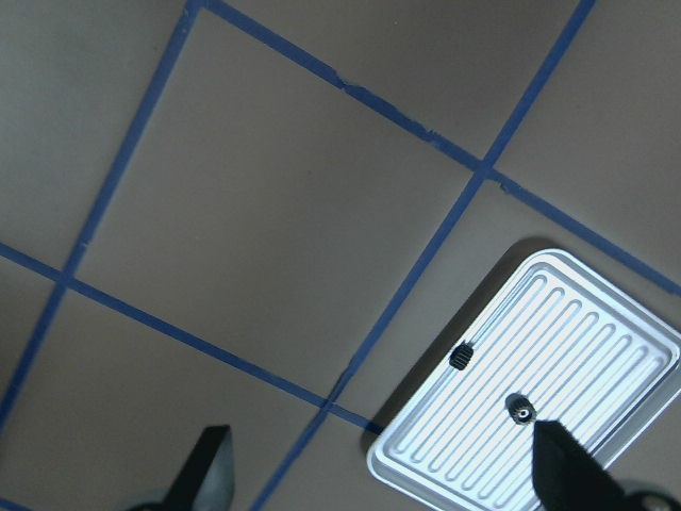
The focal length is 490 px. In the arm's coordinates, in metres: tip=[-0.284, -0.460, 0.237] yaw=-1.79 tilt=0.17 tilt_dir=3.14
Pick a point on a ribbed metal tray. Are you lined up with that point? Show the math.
Ribbed metal tray: pixel (561, 340)
Where the gripper would land: (347, 252)
Gap right in the image ≈ 0.180 m
Gap up in the image ≈ -0.081 m
Image right, in the arm's axes = (cos(yaw), sin(yaw)) = (cos(-1.79), sin(-1.79)) = (-0.217, -0.976)
Image up, in the arm's axes = (-sin(yaw), cos(yaw)) = (0.976, -0.217)
Move = gap right · image right + gap up · image up = 0.180 · (-0.217, -0.976) + (-0.081) · (0.976, -0.217) = (-0.118, -0.158) m
Goal = tip + move = (-0.284, -0.460) + (-0.118, -0.158) = (-0.402, -0.618) m
Length of the move = √((-0.118)² + (-0.158)²) = 0.197 m
Lined up (within 0.02 m)? 0.197 ≥ 0.02, so no
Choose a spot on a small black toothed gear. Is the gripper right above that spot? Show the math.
Small black toothed gear: pixel (462, 353)
Where the gripper would land: (347, 252)
Gap right in the image ≈ 0.094 m
Gap up in the image ≈ -0.087 m
Image right, in the arm's axes = (cos(yaw), sin(yaw)) = (cos(-1.79), sin(-1.79)) = (-0.217, -0.976)
Image up, in the arm's axes = (-sin(yaw), cos(yaw)) = (0.976, -0.217)
Move = gap right · image right + gap up · image up = 0.094 · (-0.217, -0.976) + (-0.087) · (0.976, -0.217) = (-0.105, -0.073) m
Goal = tip + move = (-0.284, -0.460) + (-0.105, -0.073) = (-0.389, -0.533) m
Length of the move = √((-0.105)² + (-0.073)²) = 0.128 m
Lined up (within 0.02 m)? 0.128 ≥ 0.02, so no
